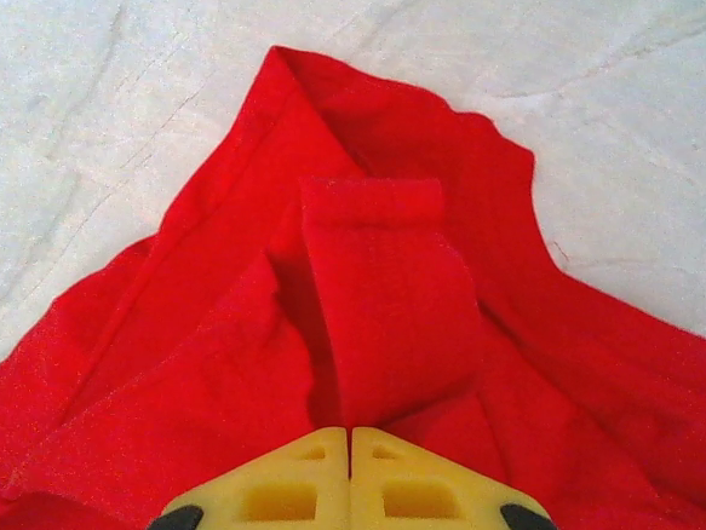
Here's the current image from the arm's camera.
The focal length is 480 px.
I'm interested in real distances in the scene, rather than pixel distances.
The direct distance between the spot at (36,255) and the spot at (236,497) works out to 0.258 m.
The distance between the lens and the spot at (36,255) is 0.262 m.
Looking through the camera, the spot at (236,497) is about 0.065 m away.
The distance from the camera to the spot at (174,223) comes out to 0.237 m.
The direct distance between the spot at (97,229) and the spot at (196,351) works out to 0.117 m.
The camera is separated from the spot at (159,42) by 0.256 m.
